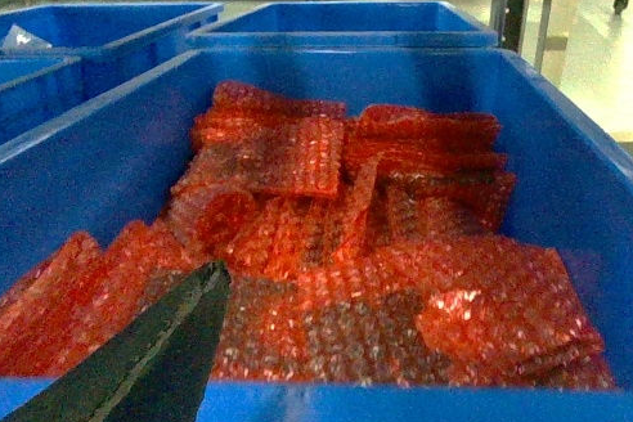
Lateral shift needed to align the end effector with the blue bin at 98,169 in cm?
Left: 21.1 cm.

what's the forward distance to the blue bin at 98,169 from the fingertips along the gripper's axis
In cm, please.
Roughly 22.3 cm.

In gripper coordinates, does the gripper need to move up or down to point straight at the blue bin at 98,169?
Down.

